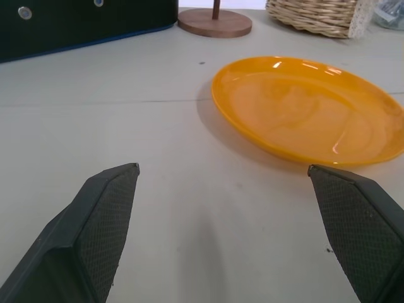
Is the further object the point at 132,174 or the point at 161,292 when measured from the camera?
the point at 161,292

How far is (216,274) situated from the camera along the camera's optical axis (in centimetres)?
13.6

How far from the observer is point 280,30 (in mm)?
475

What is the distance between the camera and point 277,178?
0.19 metres

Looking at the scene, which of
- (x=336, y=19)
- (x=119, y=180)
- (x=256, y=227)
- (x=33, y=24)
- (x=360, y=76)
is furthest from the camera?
(x=336, y=19)

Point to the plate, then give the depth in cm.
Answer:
(303, 107), 26.9 cm

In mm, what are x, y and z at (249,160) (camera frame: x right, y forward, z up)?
(39, 207, -7)

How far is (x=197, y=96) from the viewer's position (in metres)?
0.28

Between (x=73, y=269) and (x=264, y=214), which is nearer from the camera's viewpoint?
(x=73, y=269)

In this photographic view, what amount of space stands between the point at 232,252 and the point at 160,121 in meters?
0.14

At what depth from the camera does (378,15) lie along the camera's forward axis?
0.53 m

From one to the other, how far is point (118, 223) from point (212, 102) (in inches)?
8.14

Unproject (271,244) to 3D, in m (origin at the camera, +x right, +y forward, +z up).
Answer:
(0.042, 0.150, -0.056)

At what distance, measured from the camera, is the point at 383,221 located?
6.2 cm

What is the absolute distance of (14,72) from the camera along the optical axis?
297 millimetres

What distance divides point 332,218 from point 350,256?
0.045ft

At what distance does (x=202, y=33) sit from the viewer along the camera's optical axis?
1.384 feet

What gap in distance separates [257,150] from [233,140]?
2.4cm
